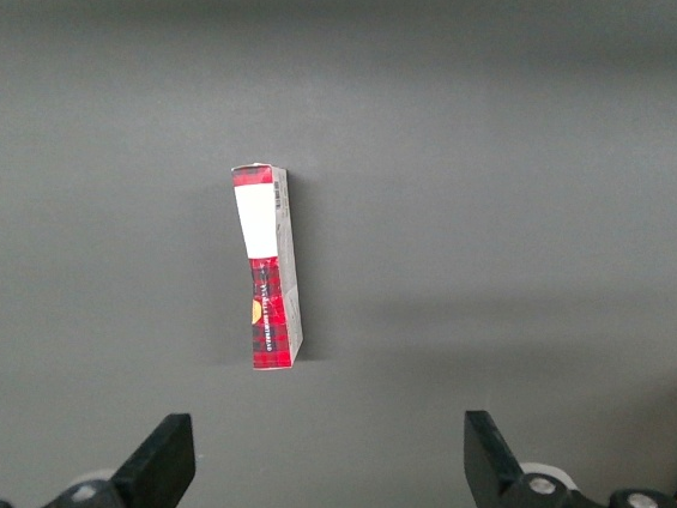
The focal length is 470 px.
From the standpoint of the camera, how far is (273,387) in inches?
22.22

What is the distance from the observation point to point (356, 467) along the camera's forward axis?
583 mm

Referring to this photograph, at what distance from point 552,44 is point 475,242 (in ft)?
0.731

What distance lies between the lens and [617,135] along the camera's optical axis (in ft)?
1.630

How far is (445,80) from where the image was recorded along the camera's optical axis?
0.495 metres

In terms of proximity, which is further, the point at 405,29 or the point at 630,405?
the point at 630,405

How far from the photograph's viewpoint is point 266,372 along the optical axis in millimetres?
588

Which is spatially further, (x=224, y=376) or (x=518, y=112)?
(x=224, y=376)

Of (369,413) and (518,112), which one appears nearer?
(518,112)

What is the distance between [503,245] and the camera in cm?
52.2

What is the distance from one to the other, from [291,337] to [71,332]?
0.272m

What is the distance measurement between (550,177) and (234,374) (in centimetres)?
43.2

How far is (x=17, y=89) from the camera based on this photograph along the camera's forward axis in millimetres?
517

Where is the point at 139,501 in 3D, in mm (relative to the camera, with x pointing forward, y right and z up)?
(108, -46, -58)

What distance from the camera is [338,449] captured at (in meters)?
0.578

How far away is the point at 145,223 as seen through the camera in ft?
1.755

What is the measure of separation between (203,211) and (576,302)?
44.4 cm

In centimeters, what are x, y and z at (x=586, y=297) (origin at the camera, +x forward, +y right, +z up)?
(52.8, 29.1, -5.1)

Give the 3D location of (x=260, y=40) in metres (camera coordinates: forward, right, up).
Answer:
(0.498, -0.081, 0.225)

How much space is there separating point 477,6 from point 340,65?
153 millimetres

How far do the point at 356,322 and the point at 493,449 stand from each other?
438 mm
